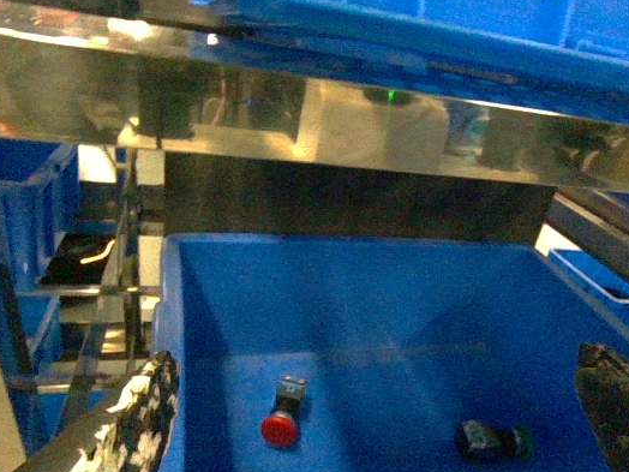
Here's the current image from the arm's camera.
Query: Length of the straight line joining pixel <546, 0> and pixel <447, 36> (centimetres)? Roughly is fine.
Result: Looks like 6 cm.
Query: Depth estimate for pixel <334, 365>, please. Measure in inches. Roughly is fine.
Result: 24 in or so.
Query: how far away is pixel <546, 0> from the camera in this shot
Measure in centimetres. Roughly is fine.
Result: The camera is 20 cm from pixel <546, 0>.
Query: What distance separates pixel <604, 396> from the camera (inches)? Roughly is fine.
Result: It's roughly 3 in from the lens.
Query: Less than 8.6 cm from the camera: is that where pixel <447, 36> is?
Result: no
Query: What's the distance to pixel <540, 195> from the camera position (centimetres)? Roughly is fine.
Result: The depth is 63 cm.
